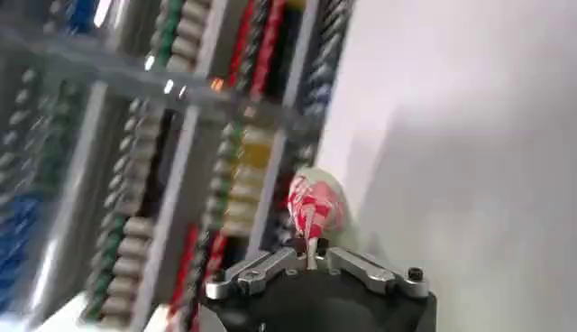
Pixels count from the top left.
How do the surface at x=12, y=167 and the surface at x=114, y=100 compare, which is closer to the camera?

I'd say the surface at x=12, y=167.

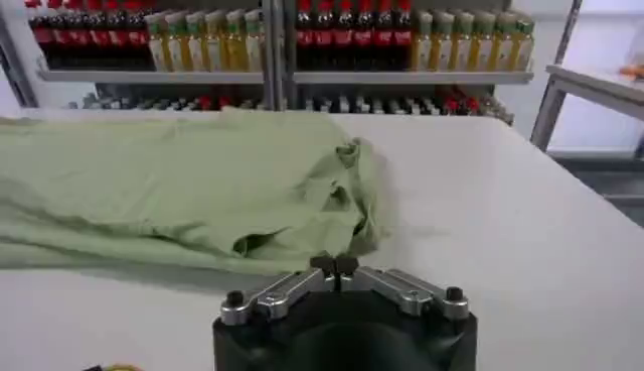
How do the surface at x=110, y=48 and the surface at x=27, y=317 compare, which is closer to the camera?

I'd say the surface at x=27, y=317.

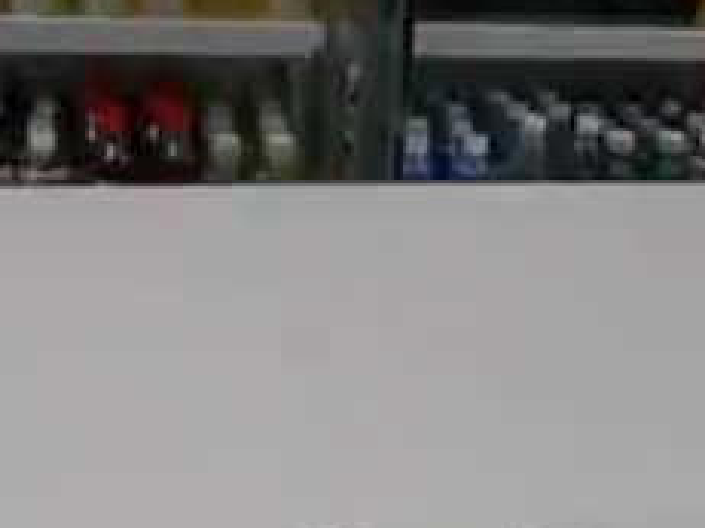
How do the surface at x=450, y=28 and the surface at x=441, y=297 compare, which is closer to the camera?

I'd say the surface at x=441, y=297.

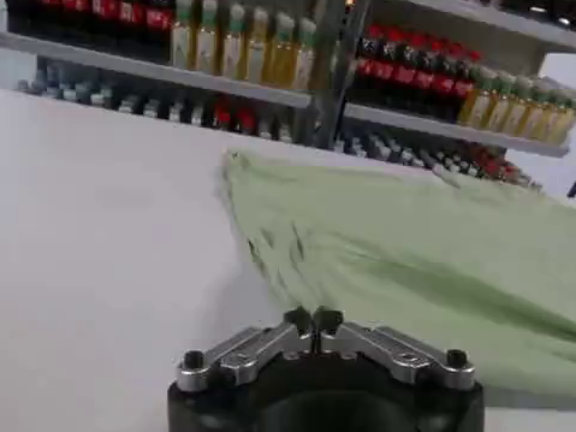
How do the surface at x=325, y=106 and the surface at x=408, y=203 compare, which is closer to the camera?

I'd say the surface at x=408, y=203.

